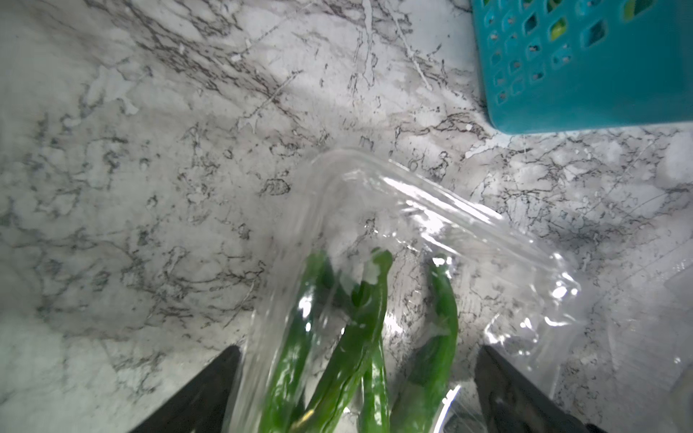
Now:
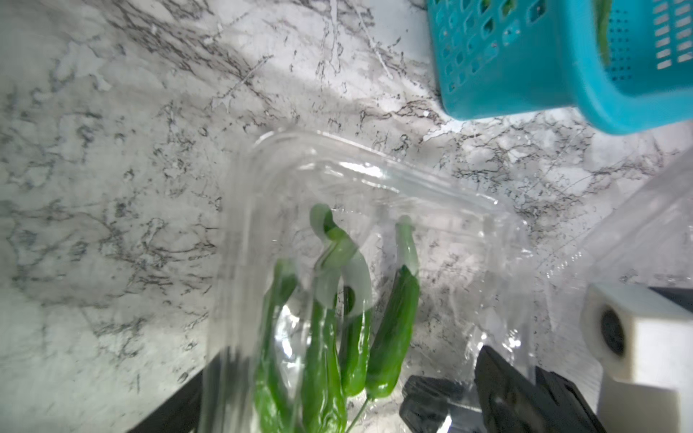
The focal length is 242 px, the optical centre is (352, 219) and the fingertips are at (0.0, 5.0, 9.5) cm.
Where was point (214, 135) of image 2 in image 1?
[239, 157]
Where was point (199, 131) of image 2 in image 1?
[224, 154]
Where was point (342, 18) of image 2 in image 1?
[377, 27]
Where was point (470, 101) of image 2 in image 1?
[524, 114]
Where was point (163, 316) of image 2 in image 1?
[182, 350]
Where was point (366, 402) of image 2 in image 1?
out of view
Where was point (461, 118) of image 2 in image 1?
[509, 132]
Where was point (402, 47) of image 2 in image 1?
[443, 55]
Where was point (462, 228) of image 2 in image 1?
[509, 268]
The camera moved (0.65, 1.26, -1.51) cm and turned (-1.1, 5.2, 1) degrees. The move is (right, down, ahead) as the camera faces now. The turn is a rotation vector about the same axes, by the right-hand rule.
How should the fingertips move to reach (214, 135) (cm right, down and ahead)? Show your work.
In image 1: (239, 157)
Lens distortion: small
Corrected for the turn = (239, 157) rotated by (1.1, -5.2, -1) degrees = (209, 151)
Disparity in y = 151 - 135 = 16 px
Pixels from centre = 151 - 219 = -68 px
Depth = (focal length * move down - pixels from centre * move ahead) / disparity = (242 * 1.26 - (-68) * (-1.51)) / 16 = (304.92 - 102.68) / 16 = 202.24 / 16 = 12.6 cm
Right of the camera ~ -7.2 cm
Down from the camera ~ -4.1 cm
From the fingertips = (right, down, depth) - fingertips = (-7.2, -4.1, 12.6) - (0.0, 5.0, 9.5) = (-7.2, -9.1, 3.1) cm
Between the fingers? no
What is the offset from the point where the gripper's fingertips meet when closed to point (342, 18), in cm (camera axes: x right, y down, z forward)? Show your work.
In image 1: (377, 27)
Lens distortion: small
Corrected for the turn = (377, 27) rotated by (1.1, -5.2, -1) degrees = (352, 20)
Disparity in x = 352 - 342 = 10 px
Pixels from centre = 352 - 352 = 0 px
Depth = (focal length * move right - pixels from centre * move ahead) / disparity = (242 * 0.65 - 0 * (-1.51)) / 10 = (157.3 - 0) / 10 = 157.3 / 10 = 15.7 cm
Right of the camera ~ -0.7 cm
Down from the camera ~ -12.2 cm
From the fingertips = (right, down, depth) - fingertips = (-0.7, -12.2, 15.7) - (0.0, 5.0, 9.5) = (-0.7, -17.2, 6.2) cm
Between the fingers? no
